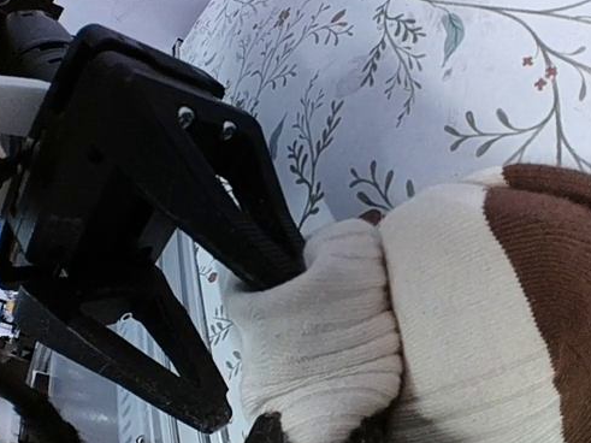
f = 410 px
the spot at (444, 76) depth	0.128 metres
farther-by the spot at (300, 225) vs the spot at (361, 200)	0.024 metres
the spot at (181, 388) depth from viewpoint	0.115 metres
